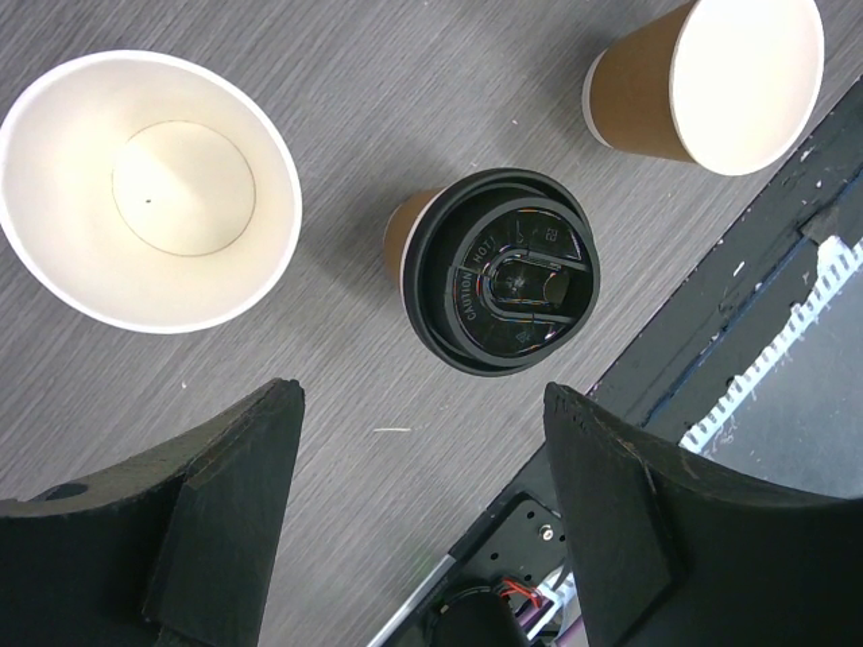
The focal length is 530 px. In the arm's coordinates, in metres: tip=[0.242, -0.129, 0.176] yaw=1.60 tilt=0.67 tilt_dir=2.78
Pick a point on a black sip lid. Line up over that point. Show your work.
Black sip lid: pixel (502, 263)
Where the gripper would land: (339, 286)
Offset right in the picture ~ 0.050 m
Offset up in the picture ~ 0.026 m
Picture right, in the arm's axes = (cos(yaw), sin(yaw)) = (cos(1.60), sin(1.60)) = (-0.029, 1.000)
Picture up, in the arm's axes = (-sin(yaw), cos(yaw)) = (-1.000, -0.029)
Move = offset right * picture right + offset up * picture up = 0.050 * (-0.029, 1.000) + 0.026 * (-1.000, -0.029) = (-0.027, 0.049) m
New position = tip + move = (0.242, -0.129) + (-0.027, 0.049) = (0.215, -0.080) m
Length of the move = sqrt((-0.027)**2 + 0.049**2) = 0.056 m
Already lined up (within 0.02 m)? 0.056 >= 0.02, so no
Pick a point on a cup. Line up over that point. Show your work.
Cup: pixel (151, 205)
Where the gripper would land: (339, 286)
Offset right in the picture ~ -0.088 m
Offset up in the picture ~ 0.047 m
Picture right, in the arm's axes = (cos(yaw), sin(yaw)) = (cos(1.60), sin(1.60)) = (-0.029, 1.000)
Picture up, in the arm's axes = (-sin(yaw), cos(yaw)) = (-1.000, -0.029)
Move = offset right * picture right + offset up * picture up = -0.088 * (-0.029, 1.000) + 0.047 * (-1.000, -0.029) = (-0.044, -0.089) m
New position = tip + move = (0.242, -0.129) + (-0.044, -0.089) = (0.198, -0.218) m
Length of the move = sqrt((-0.044)**2 + (-0.089)**2) = 0.099 m
Already lined up (within 0.02 m)? 0.099 >= 0.02, so no
